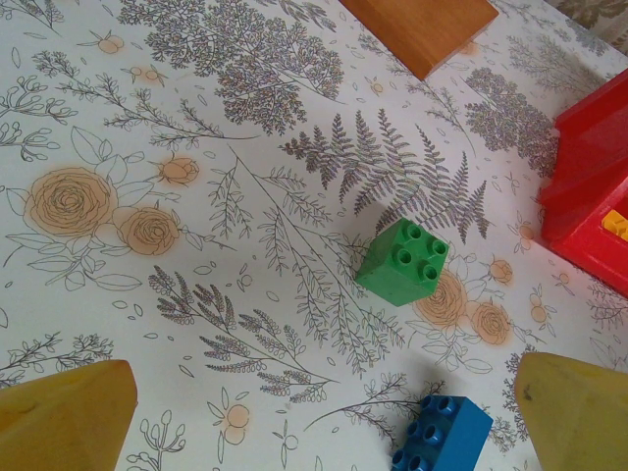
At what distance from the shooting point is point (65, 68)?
0.716 ft

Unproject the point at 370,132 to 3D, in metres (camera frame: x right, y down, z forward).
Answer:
(0.038, -0.074, 0.272)

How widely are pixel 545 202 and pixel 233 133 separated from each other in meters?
0.240

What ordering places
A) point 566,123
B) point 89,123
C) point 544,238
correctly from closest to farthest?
point 89,123 < point 544,238 < point 566,123

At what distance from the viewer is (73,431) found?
0.241 ft

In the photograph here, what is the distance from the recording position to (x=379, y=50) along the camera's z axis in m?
0.305

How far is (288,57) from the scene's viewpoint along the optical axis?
273 millimetres

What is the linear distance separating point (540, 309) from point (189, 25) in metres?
0.311

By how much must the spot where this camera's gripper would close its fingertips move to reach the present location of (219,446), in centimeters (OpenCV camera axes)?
(-4.8, 6.5, 8.4)

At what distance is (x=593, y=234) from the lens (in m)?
0.245

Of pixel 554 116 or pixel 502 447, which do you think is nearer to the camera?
pixel 502 447

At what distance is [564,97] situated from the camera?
14.34 inches

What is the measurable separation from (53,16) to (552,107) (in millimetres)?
398

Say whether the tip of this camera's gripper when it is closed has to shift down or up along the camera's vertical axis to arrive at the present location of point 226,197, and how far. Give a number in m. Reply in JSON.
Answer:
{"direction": "up", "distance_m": 0.057}

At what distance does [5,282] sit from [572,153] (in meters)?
0.388

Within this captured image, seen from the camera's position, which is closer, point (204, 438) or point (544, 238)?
point (204, 438)

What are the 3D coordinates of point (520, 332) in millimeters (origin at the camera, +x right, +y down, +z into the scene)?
(136, 64, 254)

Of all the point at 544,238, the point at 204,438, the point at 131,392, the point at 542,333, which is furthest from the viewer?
the point at 544,238

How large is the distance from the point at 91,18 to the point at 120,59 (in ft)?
0.111

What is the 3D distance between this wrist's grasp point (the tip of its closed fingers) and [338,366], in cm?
12.0

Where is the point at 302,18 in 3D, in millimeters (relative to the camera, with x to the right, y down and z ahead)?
(-11, -167, 291)

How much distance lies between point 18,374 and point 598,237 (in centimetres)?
32.8

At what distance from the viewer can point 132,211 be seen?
0.202 metres

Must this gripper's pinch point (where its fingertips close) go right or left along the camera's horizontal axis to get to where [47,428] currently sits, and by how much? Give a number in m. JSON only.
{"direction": "left", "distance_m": 0.049}

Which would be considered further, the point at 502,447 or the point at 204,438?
the point at 502,447

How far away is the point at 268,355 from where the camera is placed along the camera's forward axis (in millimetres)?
199

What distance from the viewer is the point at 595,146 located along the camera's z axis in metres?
0.286
